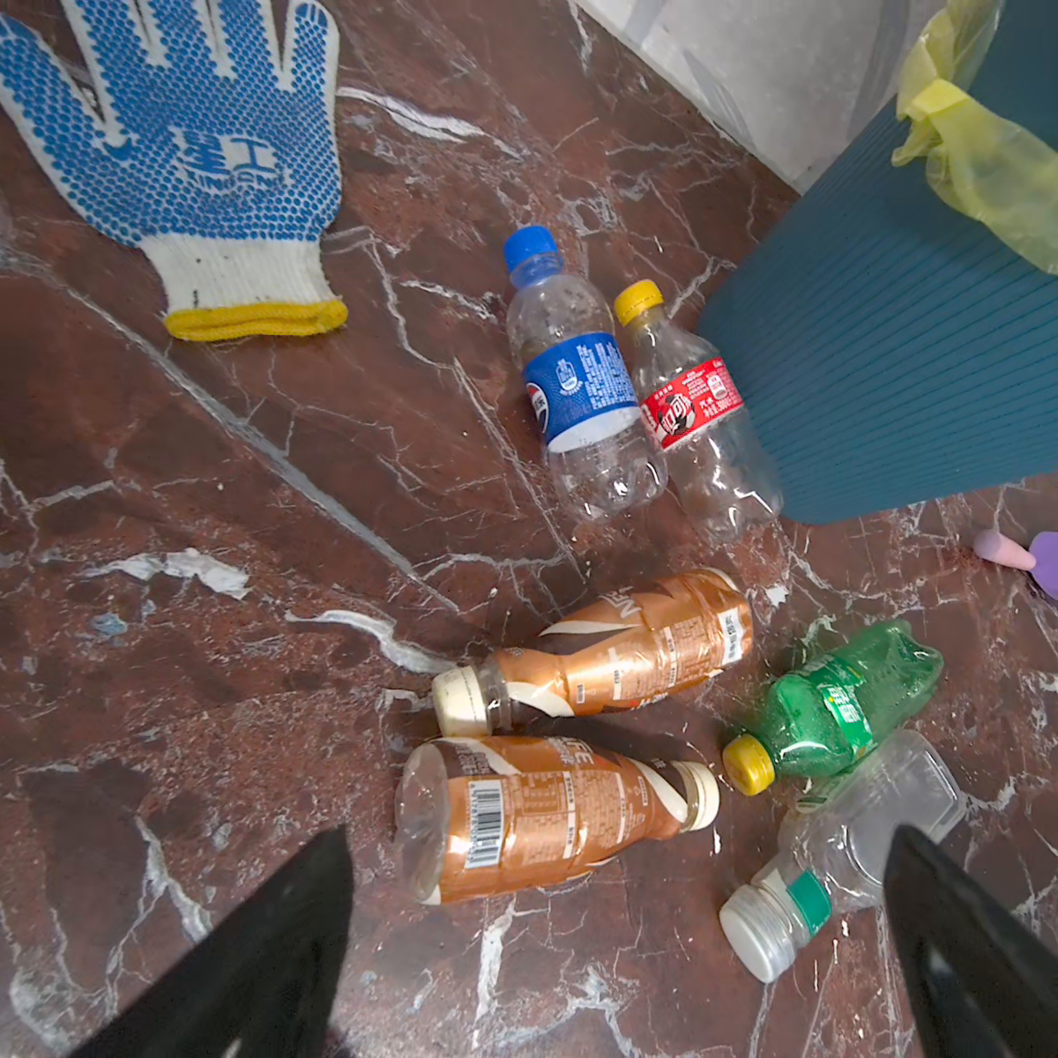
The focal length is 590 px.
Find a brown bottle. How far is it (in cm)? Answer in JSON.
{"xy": [517, 813], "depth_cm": 23.7}
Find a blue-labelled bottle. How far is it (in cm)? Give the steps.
Position in the image: (599, 443)
Opposite edges: (522, 228), (623, 510)
Span in the image = sqrt((623 - 522)**2 + (510 - 228)**2) = 300 px
Real span ~ 15.8 cm
Depth = focal length * real span / span in the image = 590 * 15.8 / 300 = 31.1 cm
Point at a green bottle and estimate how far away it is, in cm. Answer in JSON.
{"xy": [841, 703], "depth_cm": 35.9}
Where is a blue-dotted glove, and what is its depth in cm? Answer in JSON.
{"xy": [194, 160], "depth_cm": 28.5}
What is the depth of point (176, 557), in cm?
25.1
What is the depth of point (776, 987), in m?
0.352
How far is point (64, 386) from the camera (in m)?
0.245
